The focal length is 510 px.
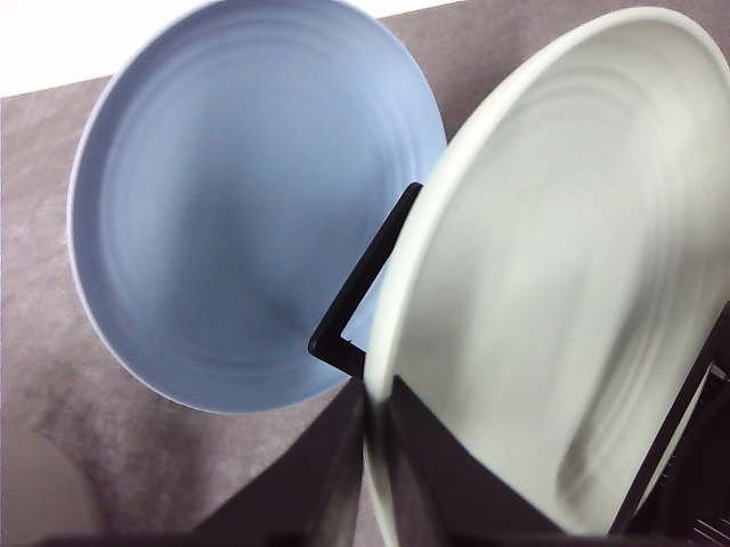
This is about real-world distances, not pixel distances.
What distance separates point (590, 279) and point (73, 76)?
2.144 feet

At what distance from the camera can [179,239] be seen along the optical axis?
23.4cm

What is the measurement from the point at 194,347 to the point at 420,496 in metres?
0.193

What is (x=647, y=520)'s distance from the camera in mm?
220

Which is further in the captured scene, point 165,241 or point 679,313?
point 165,241

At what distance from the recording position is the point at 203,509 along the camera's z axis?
0.332m

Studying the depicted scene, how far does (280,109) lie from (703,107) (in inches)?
6.88

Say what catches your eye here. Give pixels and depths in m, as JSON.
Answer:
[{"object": "green plate", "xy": [572, 285], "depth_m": 0.176}]

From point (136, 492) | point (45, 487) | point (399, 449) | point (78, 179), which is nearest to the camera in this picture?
point (399, 449)

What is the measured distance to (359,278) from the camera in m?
0.264

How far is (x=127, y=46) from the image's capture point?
54.9 centimetres

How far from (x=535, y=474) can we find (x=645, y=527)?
0.082 m

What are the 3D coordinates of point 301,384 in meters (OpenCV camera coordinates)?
(-0.041, 0.063, 0.287)

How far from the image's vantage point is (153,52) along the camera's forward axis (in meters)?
0.195

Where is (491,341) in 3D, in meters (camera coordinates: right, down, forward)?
(0.035, 0.021, 0.157)

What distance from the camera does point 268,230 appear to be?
0.876ft

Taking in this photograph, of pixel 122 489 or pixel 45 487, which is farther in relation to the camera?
pixel 122 489

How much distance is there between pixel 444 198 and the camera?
4.26 inches
